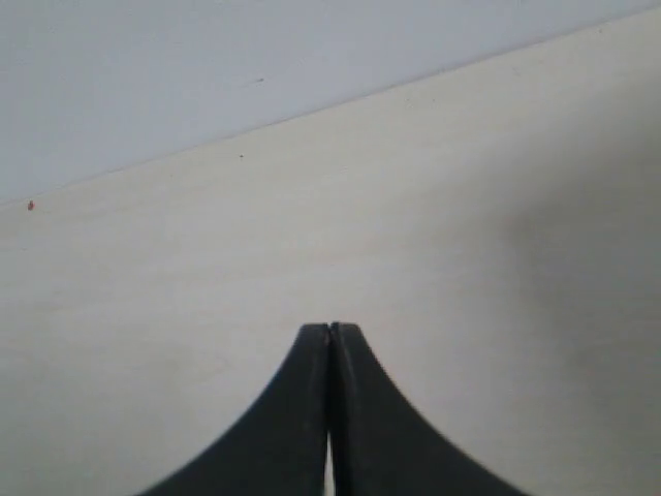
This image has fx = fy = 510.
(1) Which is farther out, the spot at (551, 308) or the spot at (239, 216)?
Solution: It would be the spot at (239, 216).
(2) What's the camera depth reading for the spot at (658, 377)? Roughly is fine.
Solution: That's 17 cm.
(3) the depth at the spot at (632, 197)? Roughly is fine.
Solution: Roughly 20 cm from the viewpoint.
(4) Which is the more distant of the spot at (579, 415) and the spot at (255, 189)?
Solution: The spot at (255, 189) is the more distant one.
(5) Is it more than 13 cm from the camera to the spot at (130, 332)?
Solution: yes
